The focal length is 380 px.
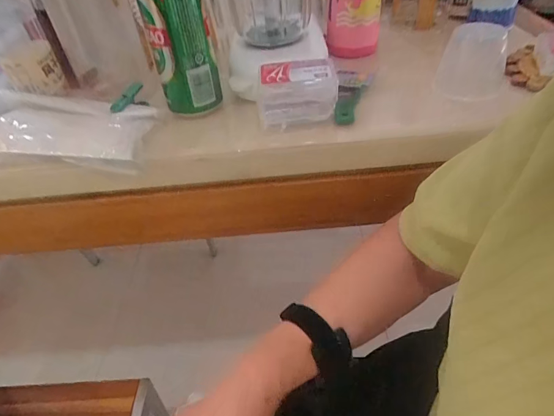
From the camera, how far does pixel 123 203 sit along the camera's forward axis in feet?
1.390

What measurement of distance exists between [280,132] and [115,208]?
205 millimetres

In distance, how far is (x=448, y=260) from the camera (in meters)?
0.303

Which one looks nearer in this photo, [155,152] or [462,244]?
[462,244]

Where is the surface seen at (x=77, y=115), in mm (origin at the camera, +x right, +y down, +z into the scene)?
(-218, -101, 417)

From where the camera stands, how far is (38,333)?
4.306 ft

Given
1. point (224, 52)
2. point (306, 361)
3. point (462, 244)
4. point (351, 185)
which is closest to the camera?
point (462, 244)

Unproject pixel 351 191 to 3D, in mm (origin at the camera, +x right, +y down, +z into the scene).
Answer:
(83, -19, 424)

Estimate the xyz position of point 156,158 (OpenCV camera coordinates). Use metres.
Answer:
(-0.119, -0.049, 0.377)

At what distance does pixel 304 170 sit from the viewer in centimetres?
40.1

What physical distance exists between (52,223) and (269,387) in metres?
0.310

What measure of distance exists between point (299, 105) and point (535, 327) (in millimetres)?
269

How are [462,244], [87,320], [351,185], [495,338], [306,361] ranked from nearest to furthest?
[495,338]
[462,244]
[306,361]
[351,185]
[87,320]

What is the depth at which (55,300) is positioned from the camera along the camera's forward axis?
1.310 meters

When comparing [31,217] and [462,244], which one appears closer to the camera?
[462,244]

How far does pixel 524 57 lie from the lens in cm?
46.1

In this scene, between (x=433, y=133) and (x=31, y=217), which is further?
(x=31, y=217)

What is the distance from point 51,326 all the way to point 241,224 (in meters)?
1.221

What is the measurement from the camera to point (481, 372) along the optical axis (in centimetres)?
23.4

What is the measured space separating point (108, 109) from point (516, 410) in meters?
0.453

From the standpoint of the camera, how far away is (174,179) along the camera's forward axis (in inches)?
15.77

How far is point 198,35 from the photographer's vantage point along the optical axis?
0.374 m

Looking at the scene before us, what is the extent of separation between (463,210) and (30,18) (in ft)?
1.660
